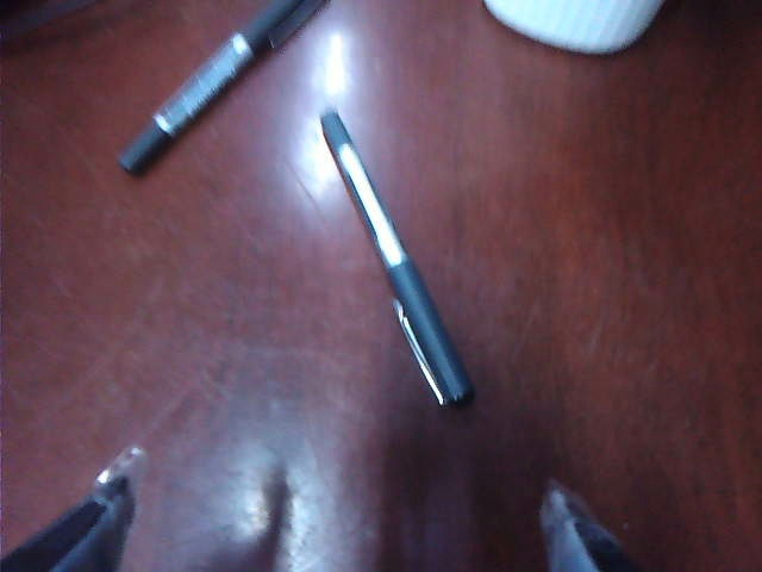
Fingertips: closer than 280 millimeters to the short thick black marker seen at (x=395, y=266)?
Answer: yes
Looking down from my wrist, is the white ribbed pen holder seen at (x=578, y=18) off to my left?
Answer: no
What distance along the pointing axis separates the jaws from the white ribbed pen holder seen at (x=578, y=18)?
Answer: 205 millimeters
